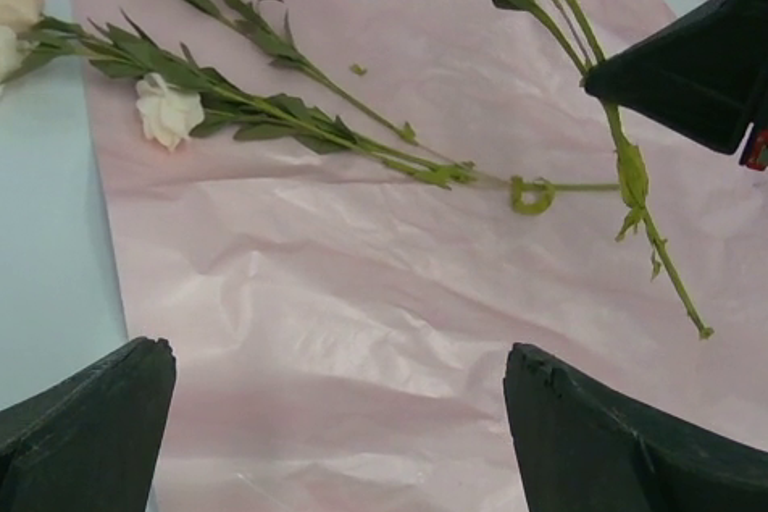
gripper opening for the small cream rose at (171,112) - 4 cm
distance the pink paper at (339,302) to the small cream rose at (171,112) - 15 cm
